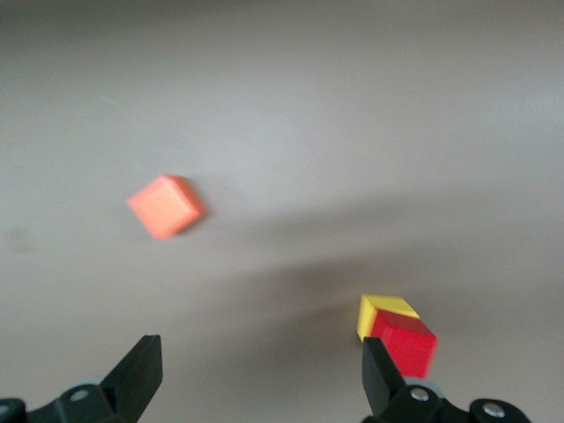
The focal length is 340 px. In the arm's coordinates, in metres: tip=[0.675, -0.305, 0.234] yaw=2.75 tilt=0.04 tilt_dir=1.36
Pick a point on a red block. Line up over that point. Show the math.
Red block: pixel (410, 343)
Spot straight below the gripper: (274, 242)
Offset right in the image ~ 0.129 m
Offset up in the image ~ -0.083 m
Image right, in the arm's axes = (cos(yaw), sin(yaw)) = (cos(2.75), sin(2.75)) = (-0.924, 0.382)
Image up, in the arm's axes = (-sin(yaw), cos(yaw)) = (-0.382, -0.924)
Move = offset right * image right + offset up * image up = 0.129 * (-0.924, 0.382) + (-0.083) * (-0.382, -0.924) = (-0.087, 0.126) m
Target = tip + move = (0.675, -0.305) + (-0.087, 0.126) = (0.588, -0.179) m
Distance to move = sqrt((-0.087)**2 + 0.126**2) = 0.153 m
Lined up already (within 0.02 m)? 0.153 >= 0.02, so no
